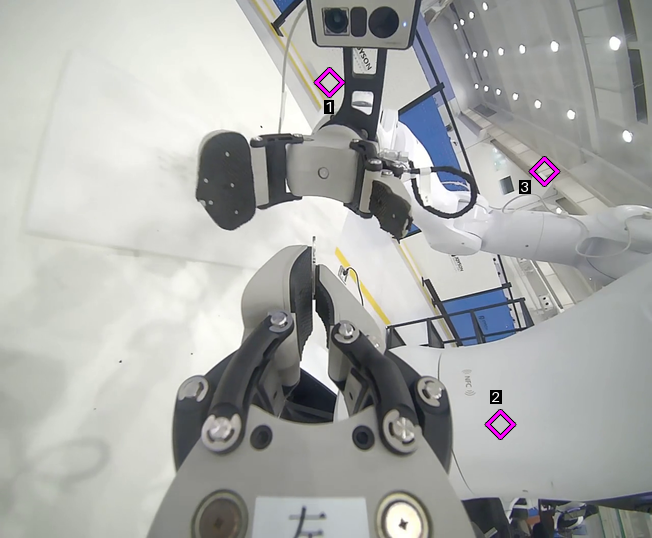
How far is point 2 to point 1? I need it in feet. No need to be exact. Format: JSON {"estimate_ft": 10}
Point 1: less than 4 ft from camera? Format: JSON {"estimate": false}
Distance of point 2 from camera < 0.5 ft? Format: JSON {"estimate": false}
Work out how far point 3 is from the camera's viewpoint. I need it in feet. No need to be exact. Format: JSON {"estimate_ft": 15}
